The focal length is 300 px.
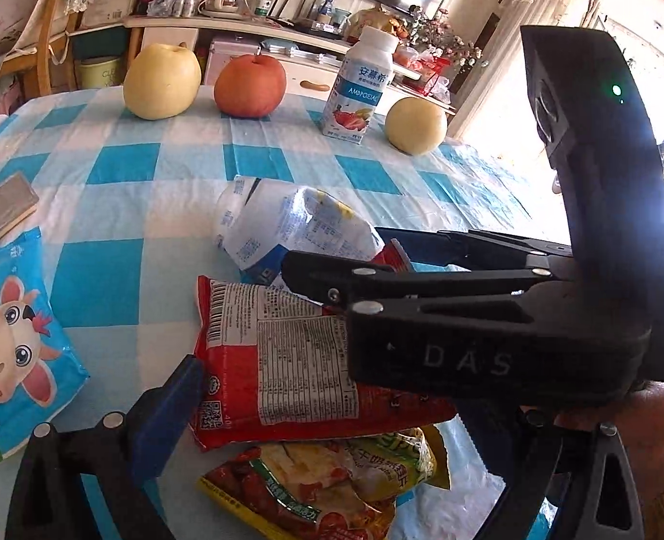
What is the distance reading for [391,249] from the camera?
0.430 feet

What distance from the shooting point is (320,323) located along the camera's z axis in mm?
120

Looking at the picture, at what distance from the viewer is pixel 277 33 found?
37.76 inches

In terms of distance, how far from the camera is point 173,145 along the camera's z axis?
0.208 metres

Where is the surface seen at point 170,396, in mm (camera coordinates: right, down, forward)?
(-49, 39, 75)

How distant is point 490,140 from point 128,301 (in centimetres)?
210.5

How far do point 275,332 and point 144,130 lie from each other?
0.233 metres

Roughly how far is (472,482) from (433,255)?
134 mm

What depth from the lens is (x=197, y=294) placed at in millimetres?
140

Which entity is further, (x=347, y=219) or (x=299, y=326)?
(x=347, y=219)

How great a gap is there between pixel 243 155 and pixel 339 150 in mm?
108

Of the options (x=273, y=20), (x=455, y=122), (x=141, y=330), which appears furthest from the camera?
(x=455, y=122)

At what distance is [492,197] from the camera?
15.38 inches

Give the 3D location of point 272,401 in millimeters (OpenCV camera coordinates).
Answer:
(-21, 47, 98)

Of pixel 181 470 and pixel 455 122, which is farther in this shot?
pixel 455 122

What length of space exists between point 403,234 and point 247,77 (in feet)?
0.716

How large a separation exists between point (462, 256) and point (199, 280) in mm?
133

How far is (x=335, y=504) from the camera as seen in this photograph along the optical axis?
84mm

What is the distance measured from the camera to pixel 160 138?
8.21 inches

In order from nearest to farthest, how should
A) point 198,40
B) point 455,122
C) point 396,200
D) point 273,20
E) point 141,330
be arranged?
point 141,330, point 396,200, point 198,40, point 273,20, point 455,122

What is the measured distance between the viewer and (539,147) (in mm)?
1763

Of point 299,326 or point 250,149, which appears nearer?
point 299,326

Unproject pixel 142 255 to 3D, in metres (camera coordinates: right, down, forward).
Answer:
(-0.104, -0.008, 0.139)
